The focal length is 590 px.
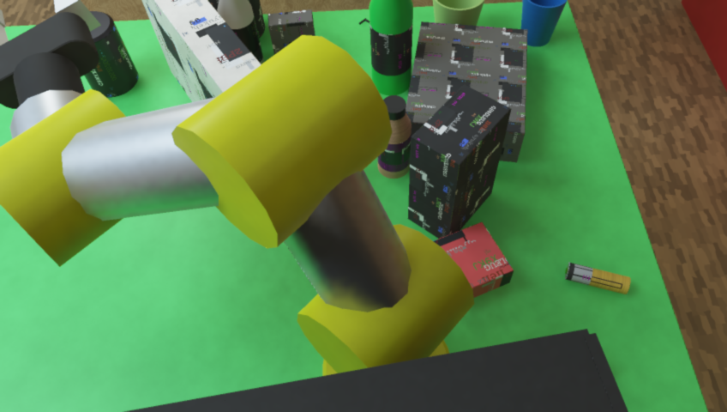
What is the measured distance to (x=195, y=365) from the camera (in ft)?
2.22

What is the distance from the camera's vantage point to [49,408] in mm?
654

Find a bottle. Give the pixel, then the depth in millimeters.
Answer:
[399,141], 750 millimeters

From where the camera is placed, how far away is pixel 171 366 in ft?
2.22

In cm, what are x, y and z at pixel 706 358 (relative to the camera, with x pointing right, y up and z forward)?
(77.4, -34.3, 134.0)

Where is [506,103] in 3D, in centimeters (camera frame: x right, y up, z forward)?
(19.2, 13.8, 80.0)

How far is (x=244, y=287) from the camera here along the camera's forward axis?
728 millimetres

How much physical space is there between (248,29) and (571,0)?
1557 mm

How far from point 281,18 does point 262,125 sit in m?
0.57

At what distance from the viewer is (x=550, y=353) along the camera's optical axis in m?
0.34

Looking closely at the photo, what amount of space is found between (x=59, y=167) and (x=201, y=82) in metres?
0.31

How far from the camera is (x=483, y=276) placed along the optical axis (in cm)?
68.8

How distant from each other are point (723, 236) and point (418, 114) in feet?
3.70

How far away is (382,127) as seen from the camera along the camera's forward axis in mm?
418

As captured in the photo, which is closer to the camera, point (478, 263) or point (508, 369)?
point (508, 369)

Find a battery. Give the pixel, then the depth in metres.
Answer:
(597, 278), 0.695 metres

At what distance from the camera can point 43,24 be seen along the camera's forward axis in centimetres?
59.9

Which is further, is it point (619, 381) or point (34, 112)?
point (619, 381)

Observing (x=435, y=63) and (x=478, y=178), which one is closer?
(x=478, y=178)

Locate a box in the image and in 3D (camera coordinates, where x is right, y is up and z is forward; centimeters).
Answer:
[474, 67], at (15.7, 19.6, 84.1)
